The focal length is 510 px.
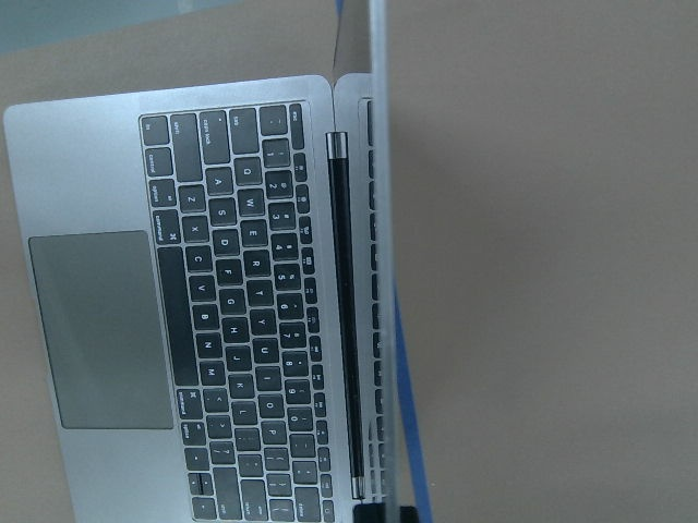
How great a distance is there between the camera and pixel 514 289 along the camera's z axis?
314 mm

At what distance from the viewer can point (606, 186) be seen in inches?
11.79

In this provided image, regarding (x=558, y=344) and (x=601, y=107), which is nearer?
(x=601, y=107)

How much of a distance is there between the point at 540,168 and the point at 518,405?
15.2cm

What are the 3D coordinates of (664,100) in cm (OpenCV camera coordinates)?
(18.1, -9.3, 28.9)

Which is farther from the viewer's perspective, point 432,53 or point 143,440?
point 143,440

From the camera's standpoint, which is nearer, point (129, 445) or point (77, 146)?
point (77, 146)

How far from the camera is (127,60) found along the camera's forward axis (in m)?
0.302

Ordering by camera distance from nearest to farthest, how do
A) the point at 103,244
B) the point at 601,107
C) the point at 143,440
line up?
the point at 601,107, the point at 103,244, the point at 143,440

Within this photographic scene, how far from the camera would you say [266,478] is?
13.06 inches

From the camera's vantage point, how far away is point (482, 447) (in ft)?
1.100

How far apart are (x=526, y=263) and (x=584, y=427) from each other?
117 millimetres

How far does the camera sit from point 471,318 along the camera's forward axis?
31.9 cm

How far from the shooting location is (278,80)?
291 millimetres

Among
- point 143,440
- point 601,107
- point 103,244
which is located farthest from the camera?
point 143,440

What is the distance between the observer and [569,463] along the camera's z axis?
1.094 feet

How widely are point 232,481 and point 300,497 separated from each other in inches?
1.83

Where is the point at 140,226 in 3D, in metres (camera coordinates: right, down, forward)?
(-0.128, -0.023, 0.310)

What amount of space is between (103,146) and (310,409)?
0.205 meters

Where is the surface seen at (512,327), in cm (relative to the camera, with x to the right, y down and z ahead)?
(10.3, 4.0, 31.9)

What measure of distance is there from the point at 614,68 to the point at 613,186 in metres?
0.067

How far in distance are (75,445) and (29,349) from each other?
0.073 m

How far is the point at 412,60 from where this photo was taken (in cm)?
29.3
